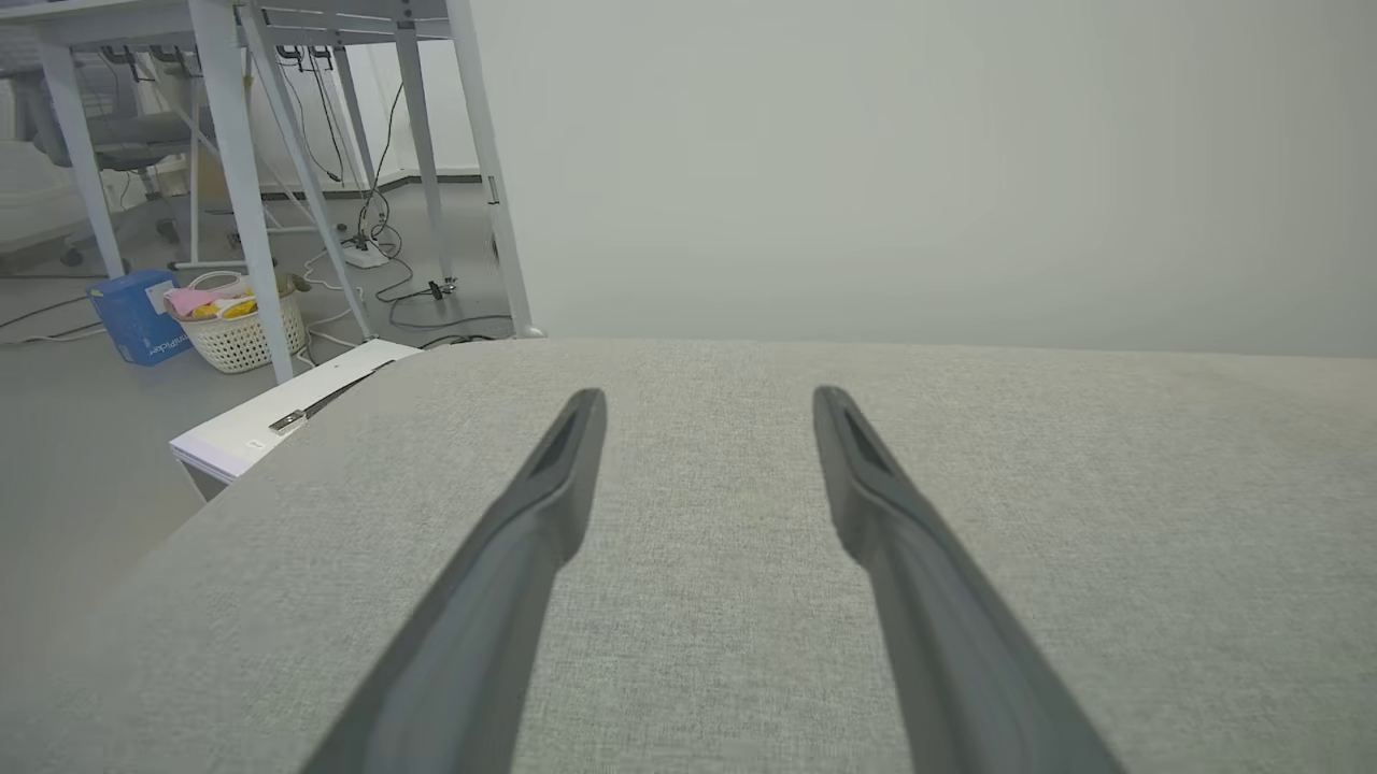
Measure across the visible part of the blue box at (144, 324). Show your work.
Real size ≈ 22.4 cm
Edges: (128, 275), (157, 362)
Apparent size = √((157 - 128)² + (362 - 275)²) = 92 px
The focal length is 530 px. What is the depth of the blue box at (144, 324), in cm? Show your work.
Depth = focal length × real size / apparent size = 530 × 22.4 / 92 = 129.0 cm
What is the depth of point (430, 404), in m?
0.40
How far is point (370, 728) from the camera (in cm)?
5.0
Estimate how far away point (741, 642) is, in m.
0.22
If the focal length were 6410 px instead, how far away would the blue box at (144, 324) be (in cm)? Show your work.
Depth = focal length × real size / apparent size = 6410 × 22.4 / 92 = 1560.7 cm
